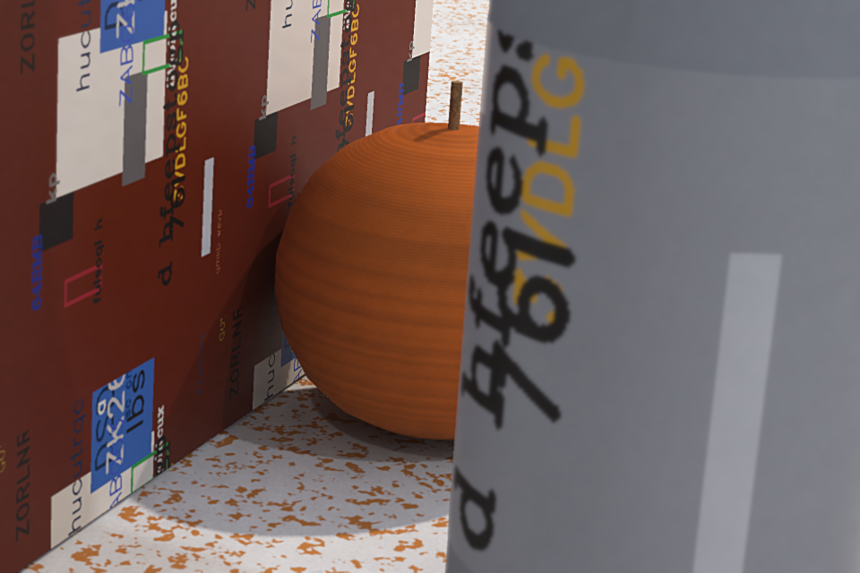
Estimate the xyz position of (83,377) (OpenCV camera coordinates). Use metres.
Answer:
(-0.064, 0.017, 0.368)

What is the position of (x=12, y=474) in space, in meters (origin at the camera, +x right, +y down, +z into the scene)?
(-0.073, 0.033, 0.350)

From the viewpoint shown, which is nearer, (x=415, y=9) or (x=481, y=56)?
(x=415, y=9)

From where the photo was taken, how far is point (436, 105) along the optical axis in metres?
0.78

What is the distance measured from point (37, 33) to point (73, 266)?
46 millimetres

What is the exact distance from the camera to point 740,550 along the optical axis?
10.24 inches

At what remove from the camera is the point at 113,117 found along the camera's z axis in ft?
1.19

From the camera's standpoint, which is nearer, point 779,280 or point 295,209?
point 779,280

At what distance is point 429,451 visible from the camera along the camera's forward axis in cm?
42.9

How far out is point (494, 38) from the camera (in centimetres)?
26.3

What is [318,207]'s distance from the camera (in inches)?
16.36

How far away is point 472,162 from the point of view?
41.1cm

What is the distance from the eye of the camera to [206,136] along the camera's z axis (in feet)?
1.31

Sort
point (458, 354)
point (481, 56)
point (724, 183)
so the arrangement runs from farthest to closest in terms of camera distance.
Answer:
1. point (481, 56)
2. point (458, 354)
3. point (724, 183)

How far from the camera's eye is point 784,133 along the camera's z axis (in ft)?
0.80

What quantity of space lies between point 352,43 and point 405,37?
34 mm

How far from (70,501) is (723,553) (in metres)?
0.15

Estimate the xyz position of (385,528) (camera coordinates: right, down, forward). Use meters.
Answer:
(-0.009, 0.047, 0.389)

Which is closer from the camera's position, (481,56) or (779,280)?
(779,280)

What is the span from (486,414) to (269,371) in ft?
0.60

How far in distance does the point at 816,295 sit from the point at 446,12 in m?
0.76

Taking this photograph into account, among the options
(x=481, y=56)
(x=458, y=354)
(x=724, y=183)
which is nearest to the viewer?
(x=724, y=183)

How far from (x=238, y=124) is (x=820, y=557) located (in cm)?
18.5
